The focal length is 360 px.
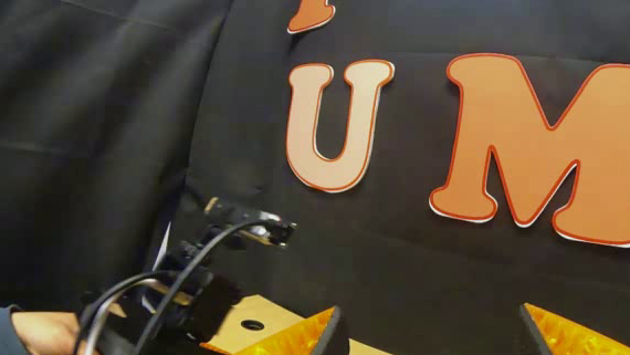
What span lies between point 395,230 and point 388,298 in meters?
0.155

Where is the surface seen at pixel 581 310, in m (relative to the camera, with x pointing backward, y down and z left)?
(-0.385, 0.245, -0.381)

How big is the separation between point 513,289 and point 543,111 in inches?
12.74

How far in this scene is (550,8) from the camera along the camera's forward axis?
0.406m

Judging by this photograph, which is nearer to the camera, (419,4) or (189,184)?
(419,4)

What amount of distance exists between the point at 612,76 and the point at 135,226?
110.8cm

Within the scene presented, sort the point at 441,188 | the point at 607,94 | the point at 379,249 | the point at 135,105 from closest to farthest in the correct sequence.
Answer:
the point at 607,94 → the point at 441,188 → the point at 379,249 → the point at 135,105

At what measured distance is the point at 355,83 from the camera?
68.0 cm

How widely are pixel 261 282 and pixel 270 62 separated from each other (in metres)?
0.632

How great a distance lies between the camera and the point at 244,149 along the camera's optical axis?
2.898 ft

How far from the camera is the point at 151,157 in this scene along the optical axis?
2.856 feet

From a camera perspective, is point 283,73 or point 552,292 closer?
point 552,292

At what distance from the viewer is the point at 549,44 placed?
0.412 meters

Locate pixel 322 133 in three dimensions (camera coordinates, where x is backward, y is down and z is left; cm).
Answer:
(-74.5, -10.5, -1.3)

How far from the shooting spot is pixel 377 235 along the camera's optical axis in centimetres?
64.4

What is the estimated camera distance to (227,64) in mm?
907

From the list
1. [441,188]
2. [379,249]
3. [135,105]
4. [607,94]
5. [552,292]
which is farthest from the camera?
[135,105]

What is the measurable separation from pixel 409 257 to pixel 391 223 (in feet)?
0.247

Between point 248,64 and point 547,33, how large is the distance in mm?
719

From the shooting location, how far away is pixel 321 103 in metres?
0.752

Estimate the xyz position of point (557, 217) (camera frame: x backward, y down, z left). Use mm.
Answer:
(-414, 72, -341)

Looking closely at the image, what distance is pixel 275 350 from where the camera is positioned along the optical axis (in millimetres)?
118
